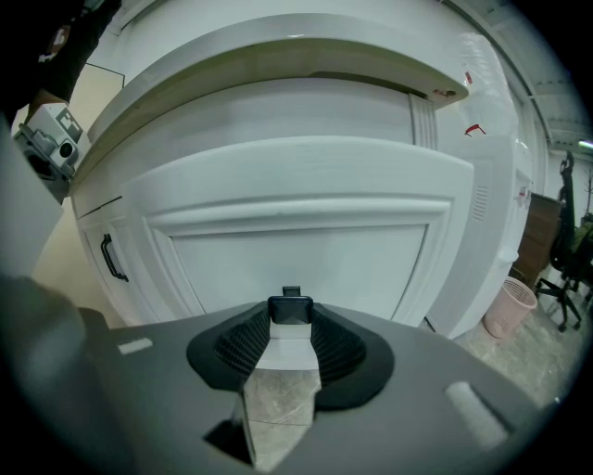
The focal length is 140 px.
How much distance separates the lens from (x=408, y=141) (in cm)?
12.6

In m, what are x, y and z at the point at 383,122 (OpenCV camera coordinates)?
(0.107, -0.133, 0.121)

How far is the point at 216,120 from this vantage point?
125mm

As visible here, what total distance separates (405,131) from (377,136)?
0.145 ft

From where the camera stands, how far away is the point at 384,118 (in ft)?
0.391

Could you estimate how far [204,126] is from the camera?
0.127 m

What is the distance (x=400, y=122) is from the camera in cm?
11.8

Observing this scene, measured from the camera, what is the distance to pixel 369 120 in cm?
12.2

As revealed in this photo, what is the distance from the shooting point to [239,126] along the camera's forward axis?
0.130 m

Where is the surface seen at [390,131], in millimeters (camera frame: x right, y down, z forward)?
(117, -125, 124)

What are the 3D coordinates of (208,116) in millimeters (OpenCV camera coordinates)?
(-101, -143, 123)

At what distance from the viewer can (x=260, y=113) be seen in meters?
0.125

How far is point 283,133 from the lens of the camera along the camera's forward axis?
0.439 feet
